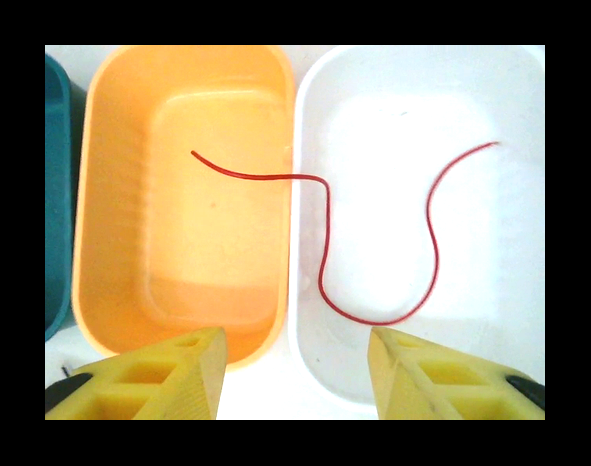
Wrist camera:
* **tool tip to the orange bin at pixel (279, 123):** 22.1 centimeters
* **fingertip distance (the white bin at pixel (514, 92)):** 23.3 centimeters
